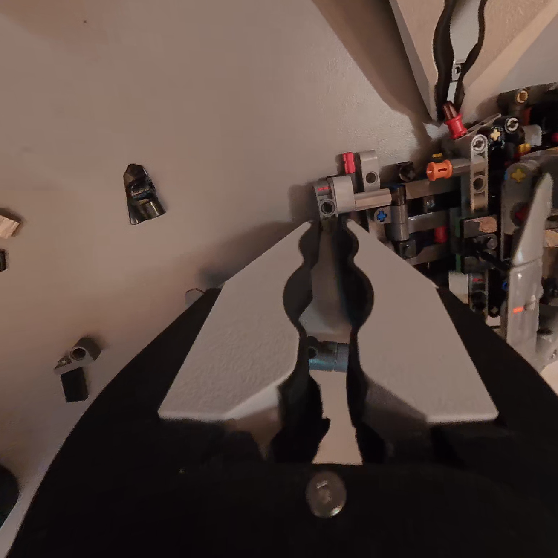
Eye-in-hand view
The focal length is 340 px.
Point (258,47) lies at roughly 13 centimetres from the camera.
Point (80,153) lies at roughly 14 centimetres from the camera.
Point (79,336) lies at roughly 17 centimetres from the camera.
